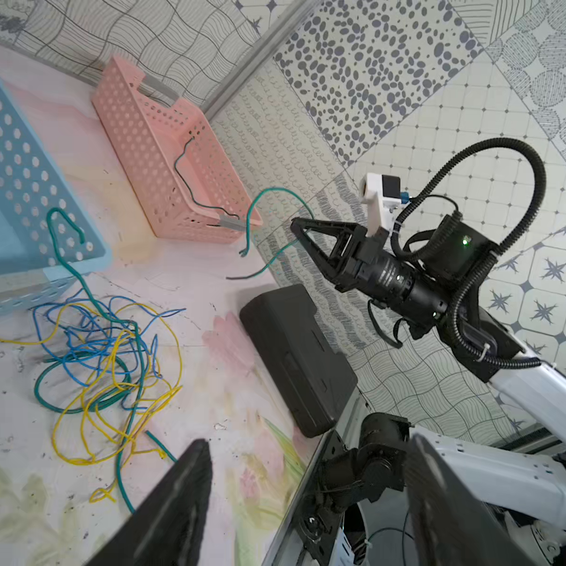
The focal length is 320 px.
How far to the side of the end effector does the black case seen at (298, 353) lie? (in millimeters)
16 mm left
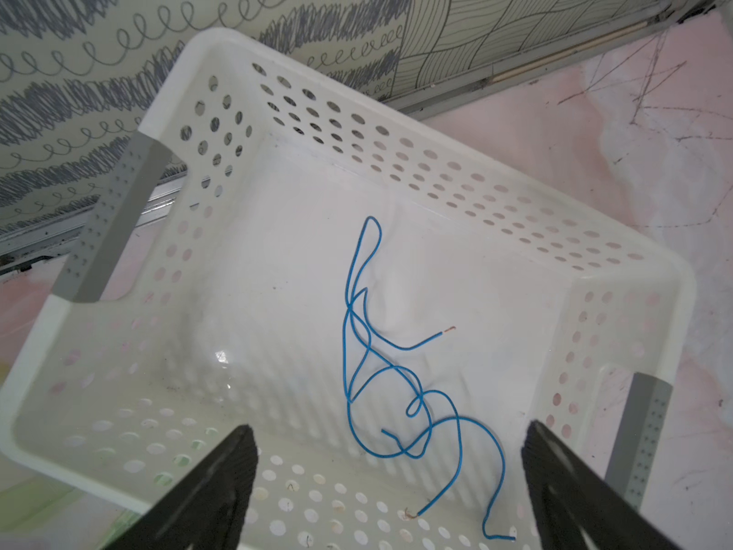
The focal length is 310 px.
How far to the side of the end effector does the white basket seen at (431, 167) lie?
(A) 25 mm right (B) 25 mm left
A
